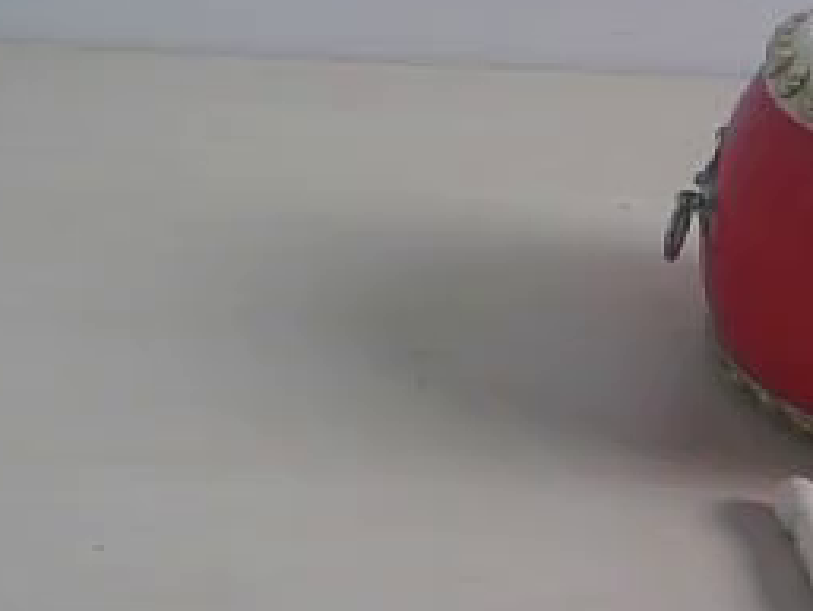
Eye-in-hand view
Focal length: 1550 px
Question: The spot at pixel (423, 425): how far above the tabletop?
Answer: 0.0 cm

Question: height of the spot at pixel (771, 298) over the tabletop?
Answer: 4.5 cm

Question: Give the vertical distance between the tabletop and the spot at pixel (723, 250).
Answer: 4.8 cm

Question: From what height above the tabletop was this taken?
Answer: 27.1 cm

